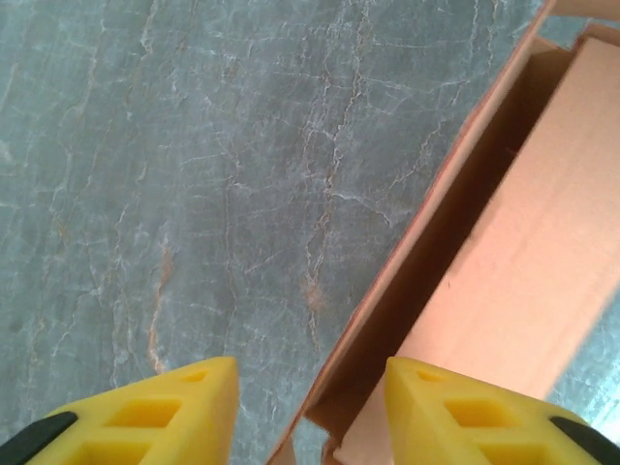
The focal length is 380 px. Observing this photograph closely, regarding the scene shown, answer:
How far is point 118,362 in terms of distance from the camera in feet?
0.831

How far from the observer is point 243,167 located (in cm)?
24.0

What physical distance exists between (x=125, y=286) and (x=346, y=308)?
0.149 meters

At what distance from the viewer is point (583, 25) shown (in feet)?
0.652

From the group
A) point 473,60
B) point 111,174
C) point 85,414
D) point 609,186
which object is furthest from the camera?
point 111,174

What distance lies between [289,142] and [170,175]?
0.272 ft

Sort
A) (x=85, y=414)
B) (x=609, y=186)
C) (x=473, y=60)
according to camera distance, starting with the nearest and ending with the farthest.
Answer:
(x=85, y=414) < (x=609, y=186) < (x=473, y=60)

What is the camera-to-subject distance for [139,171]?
25.8cm

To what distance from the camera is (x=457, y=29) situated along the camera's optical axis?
0.214m

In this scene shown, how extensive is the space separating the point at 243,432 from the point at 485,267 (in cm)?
18.9

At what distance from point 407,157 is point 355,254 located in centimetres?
6.3

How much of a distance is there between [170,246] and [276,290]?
7.7 centimetres

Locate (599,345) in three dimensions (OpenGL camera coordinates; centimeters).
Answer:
(14.8, -5.6, -19.0)

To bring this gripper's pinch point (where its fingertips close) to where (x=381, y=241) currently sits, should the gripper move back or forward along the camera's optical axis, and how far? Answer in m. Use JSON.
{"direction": "forward", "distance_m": 0.124}

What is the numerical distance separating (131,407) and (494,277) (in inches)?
3.71

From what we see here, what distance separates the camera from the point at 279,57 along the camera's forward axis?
0.781 ft

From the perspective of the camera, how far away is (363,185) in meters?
0.222

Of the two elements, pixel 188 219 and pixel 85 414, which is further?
pixel 188 219

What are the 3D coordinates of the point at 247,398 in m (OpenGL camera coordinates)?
(-0.035, -0.101, -0.231)

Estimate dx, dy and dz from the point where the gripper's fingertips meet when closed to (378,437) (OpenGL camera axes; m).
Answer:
(0.021, -0.028, -0.022)

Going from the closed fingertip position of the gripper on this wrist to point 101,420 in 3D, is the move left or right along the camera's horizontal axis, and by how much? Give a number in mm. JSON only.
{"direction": "left", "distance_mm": 35}

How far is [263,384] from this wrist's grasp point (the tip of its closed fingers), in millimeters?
149

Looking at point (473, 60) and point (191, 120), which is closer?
point (473, 60)

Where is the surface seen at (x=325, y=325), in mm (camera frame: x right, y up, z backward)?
(12, -54, -222)

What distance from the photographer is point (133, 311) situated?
0.253 meters

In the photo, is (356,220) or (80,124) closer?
(356,220)

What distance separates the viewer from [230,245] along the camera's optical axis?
0.785 feet
